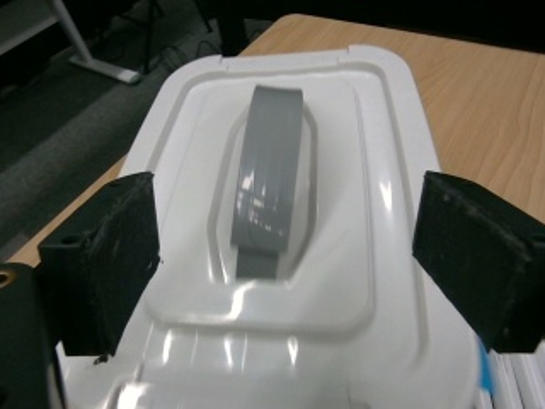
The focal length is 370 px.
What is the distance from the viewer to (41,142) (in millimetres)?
1576

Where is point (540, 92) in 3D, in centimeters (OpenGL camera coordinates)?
(28.7, 11.9, -40.0)

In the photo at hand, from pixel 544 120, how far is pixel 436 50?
0.16 meters

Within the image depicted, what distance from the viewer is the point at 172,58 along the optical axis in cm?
185.4

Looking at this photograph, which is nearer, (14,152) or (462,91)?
(462,91)

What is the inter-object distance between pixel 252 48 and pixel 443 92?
0.872 ft

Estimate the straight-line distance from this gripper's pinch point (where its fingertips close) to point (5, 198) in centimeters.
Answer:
163.8

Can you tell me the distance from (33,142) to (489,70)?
1742 mm

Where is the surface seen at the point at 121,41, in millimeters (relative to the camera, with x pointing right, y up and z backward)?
(-841, 907, -2029)

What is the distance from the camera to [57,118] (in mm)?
1676

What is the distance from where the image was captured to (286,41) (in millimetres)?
530

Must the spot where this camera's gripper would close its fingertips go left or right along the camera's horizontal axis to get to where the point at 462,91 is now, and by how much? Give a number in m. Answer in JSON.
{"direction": "right", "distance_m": 0.205}

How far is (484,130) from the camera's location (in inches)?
14.79

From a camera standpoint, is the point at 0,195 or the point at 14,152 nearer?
the point at 0,195

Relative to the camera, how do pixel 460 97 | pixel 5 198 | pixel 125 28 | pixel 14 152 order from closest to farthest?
pixel 460 97 < pixel 5 198 < pixel 14 152 < pixel 125 28

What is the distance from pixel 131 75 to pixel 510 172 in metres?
1.79

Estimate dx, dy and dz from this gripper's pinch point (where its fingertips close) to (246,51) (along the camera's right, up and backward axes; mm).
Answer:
(-45, 221, -417)

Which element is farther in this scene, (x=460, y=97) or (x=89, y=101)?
(x=89, y=101)

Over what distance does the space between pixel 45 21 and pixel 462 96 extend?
1.96 metres

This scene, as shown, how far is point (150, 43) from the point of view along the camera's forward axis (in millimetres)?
1981

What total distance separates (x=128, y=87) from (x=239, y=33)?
2.000 feet

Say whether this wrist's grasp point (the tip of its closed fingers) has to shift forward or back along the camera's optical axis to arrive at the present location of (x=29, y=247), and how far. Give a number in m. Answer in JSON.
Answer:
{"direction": "forward", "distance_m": 0.244}

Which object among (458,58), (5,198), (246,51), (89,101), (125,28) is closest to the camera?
(458,58)

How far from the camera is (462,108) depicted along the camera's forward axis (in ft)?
1.31

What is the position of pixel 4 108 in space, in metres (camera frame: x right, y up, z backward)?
(-1.334, 0.478, -1.787)

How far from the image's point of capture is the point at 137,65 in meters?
1.85

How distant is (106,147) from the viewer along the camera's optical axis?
150.0 centimetres
